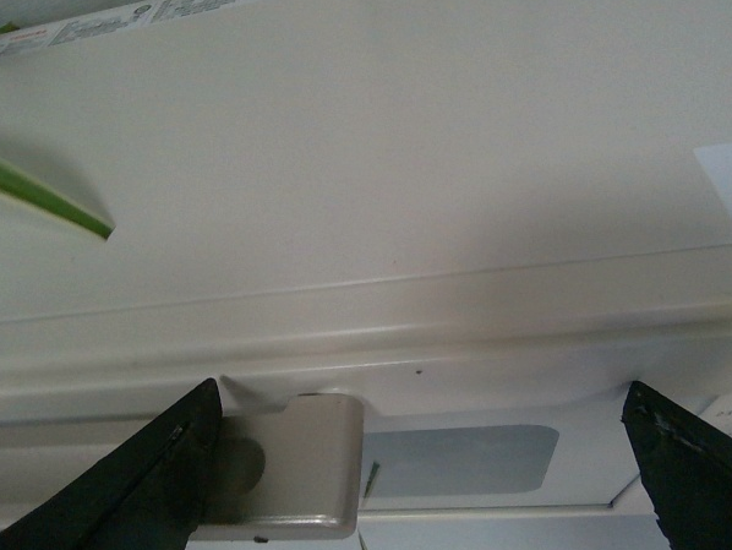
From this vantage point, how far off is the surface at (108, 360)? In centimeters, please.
~10.4 centimeters.
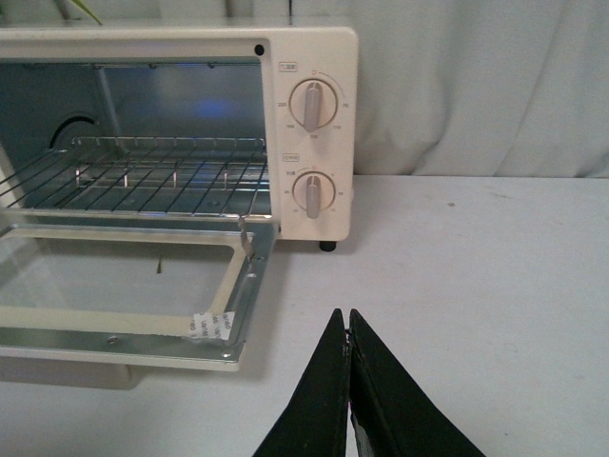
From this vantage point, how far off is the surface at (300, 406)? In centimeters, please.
~6.6 centimeters.
